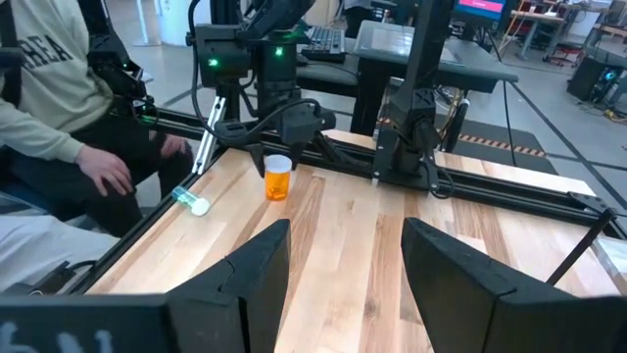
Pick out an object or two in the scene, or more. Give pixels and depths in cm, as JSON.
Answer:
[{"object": "white cap", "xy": [278, 164], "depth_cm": 52.1}]

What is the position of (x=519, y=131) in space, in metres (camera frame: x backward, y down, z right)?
(-3.043, -0.440, 1.952)

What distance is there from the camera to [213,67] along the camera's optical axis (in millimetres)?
405

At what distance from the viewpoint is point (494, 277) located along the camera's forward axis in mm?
65

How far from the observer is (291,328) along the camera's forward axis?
14.10 inches

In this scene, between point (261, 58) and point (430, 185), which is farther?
point (430, 185)

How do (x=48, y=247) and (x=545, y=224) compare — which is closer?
(x=545, y=224)

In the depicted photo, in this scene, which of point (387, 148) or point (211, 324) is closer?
point (211, 324)

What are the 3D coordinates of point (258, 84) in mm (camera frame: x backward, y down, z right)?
(-454, -133, -86)

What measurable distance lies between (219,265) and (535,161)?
3090 mm

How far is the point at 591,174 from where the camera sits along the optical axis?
249.2 cm

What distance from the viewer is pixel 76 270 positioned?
367 millimetres

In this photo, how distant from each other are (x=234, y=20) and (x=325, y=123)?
9.20 inches

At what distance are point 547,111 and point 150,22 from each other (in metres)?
4.821

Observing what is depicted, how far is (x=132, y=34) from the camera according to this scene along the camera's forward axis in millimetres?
3847

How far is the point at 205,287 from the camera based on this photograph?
6.1 centimetres

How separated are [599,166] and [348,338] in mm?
3232

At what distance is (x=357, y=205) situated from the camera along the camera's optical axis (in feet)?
1.826
